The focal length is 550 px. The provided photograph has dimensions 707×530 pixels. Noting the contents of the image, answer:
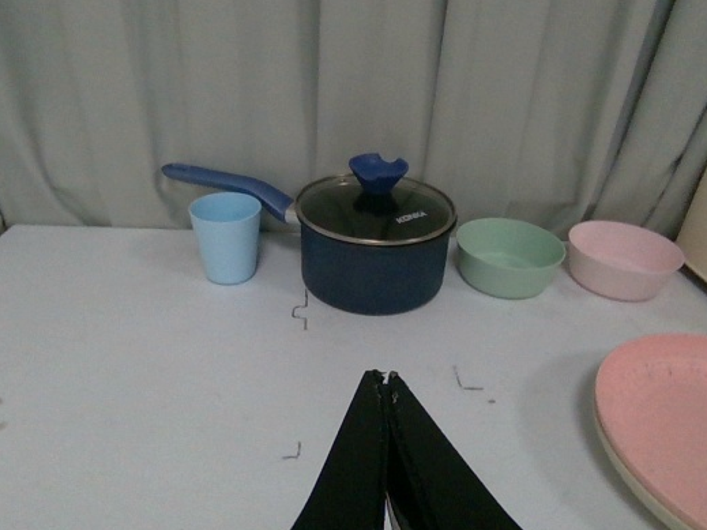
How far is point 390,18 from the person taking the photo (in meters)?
0.538

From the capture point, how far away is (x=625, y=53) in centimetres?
56.7

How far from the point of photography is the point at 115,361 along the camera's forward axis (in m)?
0.490

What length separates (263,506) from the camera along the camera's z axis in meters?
0.371

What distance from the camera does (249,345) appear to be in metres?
0.517

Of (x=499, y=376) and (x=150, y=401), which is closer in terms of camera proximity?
(x=150, y=401)

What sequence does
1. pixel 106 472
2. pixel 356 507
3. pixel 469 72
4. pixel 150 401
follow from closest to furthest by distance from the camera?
pixel 356 507, pixel 106 472, pixel 150 401, pixel 469 72

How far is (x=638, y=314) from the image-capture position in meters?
0.595

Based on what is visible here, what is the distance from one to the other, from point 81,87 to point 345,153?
0.966ft

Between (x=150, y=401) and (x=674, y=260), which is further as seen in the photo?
(x=674, y=260)

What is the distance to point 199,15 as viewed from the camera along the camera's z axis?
1.728ft

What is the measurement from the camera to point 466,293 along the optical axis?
61.3 centimetres

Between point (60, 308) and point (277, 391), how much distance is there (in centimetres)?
26.0

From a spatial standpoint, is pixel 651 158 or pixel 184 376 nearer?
pixel 184 376

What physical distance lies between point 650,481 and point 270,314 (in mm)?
354

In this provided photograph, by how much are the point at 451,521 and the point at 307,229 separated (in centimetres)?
48.4

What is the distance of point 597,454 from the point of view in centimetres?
42.4

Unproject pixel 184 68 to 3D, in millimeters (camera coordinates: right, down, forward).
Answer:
(-178, -207, 560)

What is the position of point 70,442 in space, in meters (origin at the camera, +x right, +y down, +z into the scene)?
(-0.220, 0.138, 0.408)

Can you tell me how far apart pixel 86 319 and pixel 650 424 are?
520 mm

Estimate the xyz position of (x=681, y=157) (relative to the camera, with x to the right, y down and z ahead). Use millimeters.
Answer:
(382, -126, 652)

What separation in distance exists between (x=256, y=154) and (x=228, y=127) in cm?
4.5

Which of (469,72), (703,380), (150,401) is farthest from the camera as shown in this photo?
(469,72)
